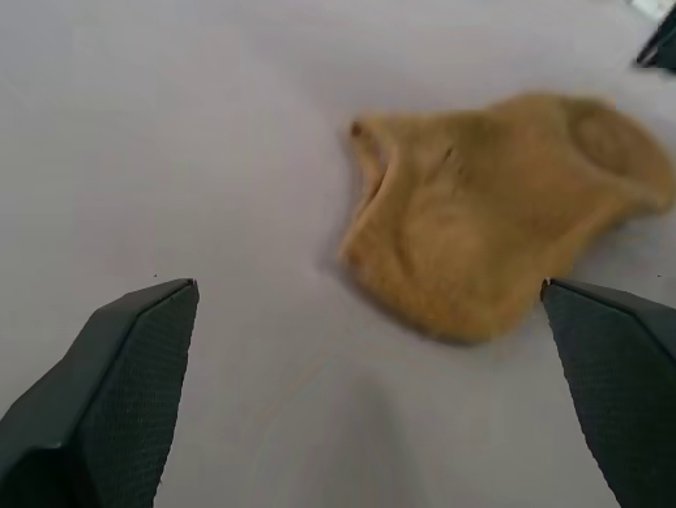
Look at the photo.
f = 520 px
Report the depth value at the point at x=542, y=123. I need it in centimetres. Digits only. 20.8
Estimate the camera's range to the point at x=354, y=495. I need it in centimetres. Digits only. 10.7
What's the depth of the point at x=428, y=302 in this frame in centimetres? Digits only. 14.5
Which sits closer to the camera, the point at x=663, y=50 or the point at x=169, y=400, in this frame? point at x=169, y=400
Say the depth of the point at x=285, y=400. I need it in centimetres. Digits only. 11.6
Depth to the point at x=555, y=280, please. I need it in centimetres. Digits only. 10.4
